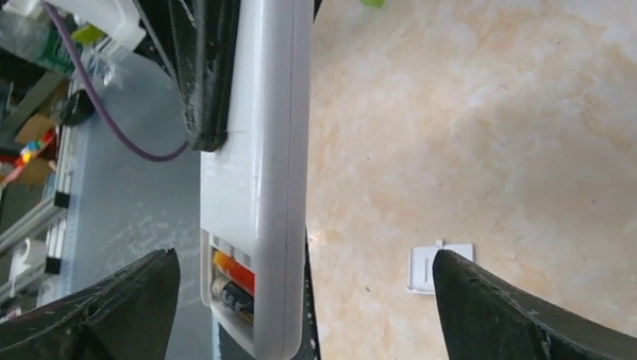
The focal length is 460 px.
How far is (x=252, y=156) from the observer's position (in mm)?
124

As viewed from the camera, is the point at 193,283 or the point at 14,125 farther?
the point at 14,125

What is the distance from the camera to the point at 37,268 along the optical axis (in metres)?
0.745

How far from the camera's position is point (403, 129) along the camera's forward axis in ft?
1.272

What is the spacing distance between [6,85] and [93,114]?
3114mm

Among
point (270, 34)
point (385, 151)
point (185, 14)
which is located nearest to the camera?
point (270, 34)

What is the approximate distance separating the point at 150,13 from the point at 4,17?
0.738 meters

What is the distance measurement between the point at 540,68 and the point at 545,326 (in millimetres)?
288

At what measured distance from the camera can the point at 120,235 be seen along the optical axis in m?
0.641

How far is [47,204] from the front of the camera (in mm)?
793

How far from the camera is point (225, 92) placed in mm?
133

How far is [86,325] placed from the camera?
0.087 metres

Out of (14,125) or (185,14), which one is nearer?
(185,14)

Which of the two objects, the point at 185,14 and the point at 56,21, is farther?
the point at 56,21

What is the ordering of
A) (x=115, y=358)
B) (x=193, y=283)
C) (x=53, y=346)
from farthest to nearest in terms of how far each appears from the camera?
(x=193, y=283) > (x=115, y=358) > (x=53, y=346)

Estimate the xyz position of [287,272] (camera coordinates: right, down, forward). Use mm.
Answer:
(-8, 25, 126)

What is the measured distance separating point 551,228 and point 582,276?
34 mm

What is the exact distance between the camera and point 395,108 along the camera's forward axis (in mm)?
400

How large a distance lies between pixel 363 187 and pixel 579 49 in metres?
0.187

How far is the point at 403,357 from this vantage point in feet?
1.073

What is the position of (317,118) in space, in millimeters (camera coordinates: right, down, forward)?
(-1, -61, 459)

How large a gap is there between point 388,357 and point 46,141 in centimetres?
255.1

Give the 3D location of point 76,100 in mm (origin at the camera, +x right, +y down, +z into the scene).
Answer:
(-444, -146, 840)
